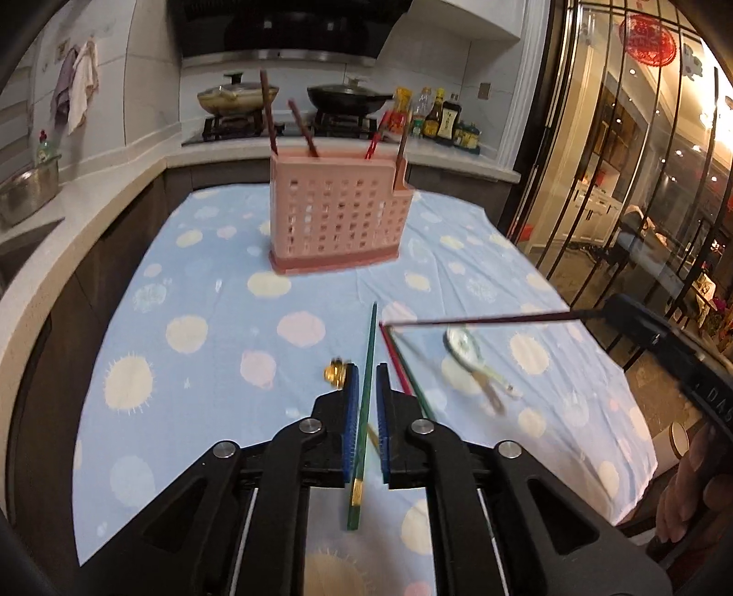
depth from camera for the bench at (206, 321)
Measure in inches. Round it. Answer in JSON.
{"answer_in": 10}
Between the surface at (565, 154) and the bench at (206, 321), how far is it (inches)? Round it. Answer in JSON.
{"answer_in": 98}
How far off is the surface at (565, 154) from whoever took this picture (inches)? Round it. Answer in JSON.
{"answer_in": 64}
Report the depth value at the surface at (211, 293). Measure in inches. Round it. Answer in JSON.
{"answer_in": 12}
What depth would a depth sensor at the camera report for the pink holder at (339, 220) (inches)? Round it. Answer in JSON.
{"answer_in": 13}
the surface at (159, 267) vs the surface at (566, 164), which is further away
Answer in JSON.
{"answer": "surface at (566, 164)"}
What's the distance between the green chopstick at (367, 358) and the surface at (426, 78) (inches)? Round it. Answer in JSON.
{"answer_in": 60}
